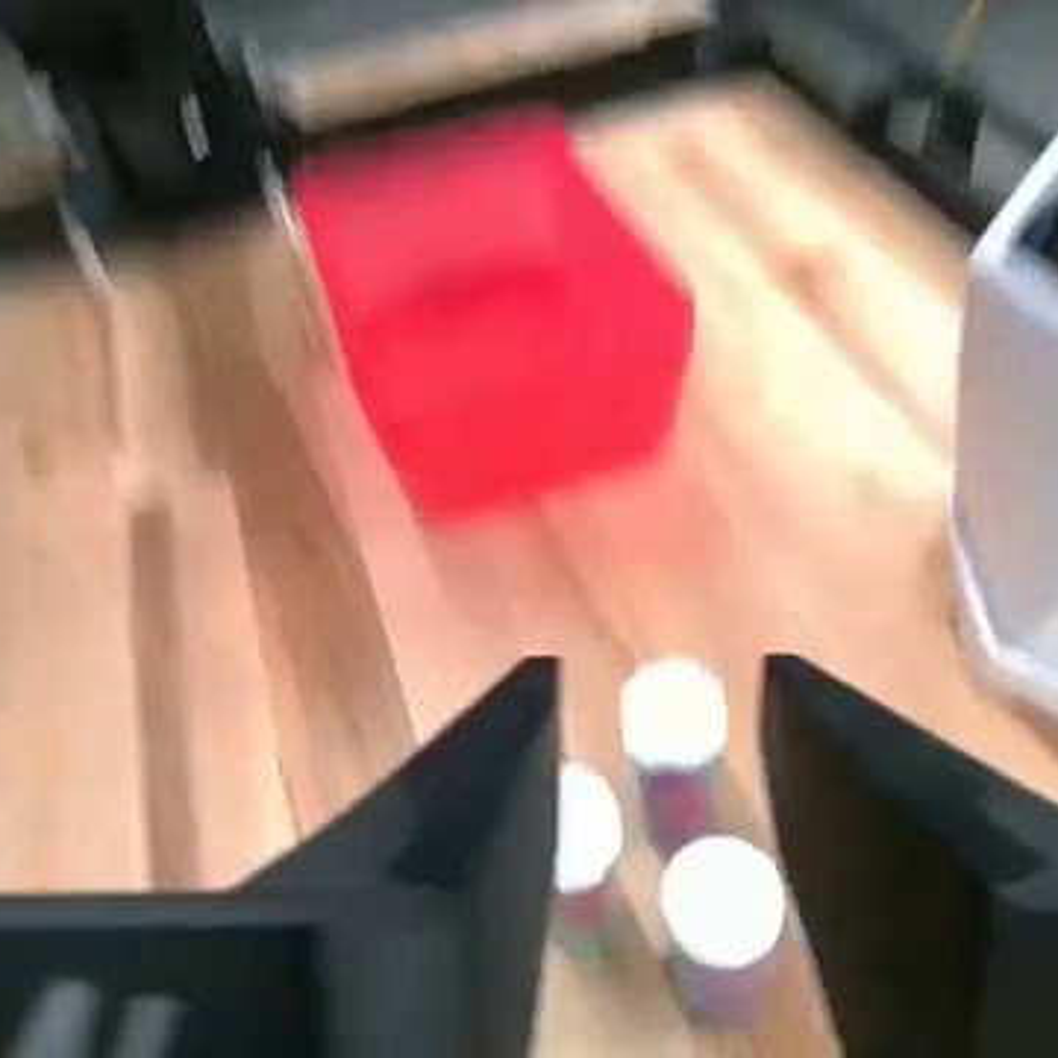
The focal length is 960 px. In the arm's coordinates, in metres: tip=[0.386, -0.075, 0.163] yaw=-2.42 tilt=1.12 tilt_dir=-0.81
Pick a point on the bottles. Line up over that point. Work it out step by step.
Bottles: at (671, 718)
Spot straight below the gripper: below the image
Offset right in the image ≈ 0.001 m
Offset up in the image ≈ 0.068 m
Image right, in the arm's axes = (cos(yaw), sin(yaw)) = (cos(-2.42), sin(-2.42)) = (-0.751, -0.661)
Image up, in the arm's axes = (-sin(yaw), cos(yaw)) = (0.661, -0.751)
Move = offset right * image right + offset up * image up = 0.001 * (-0.751, -0.661) + 0.068 * (0.661, -0.751) = (0.044, -0.052) m
Target = tip + move = (0.386, -0.075) + (0.044, -0.052) = (0.430, -0.127) m
Distance to move = sqrt(0.044^2 + (-0.052)^2) = 0.068 m
Lined up before moving (within 0.02 m)? 0.068 >= 0.02, so no
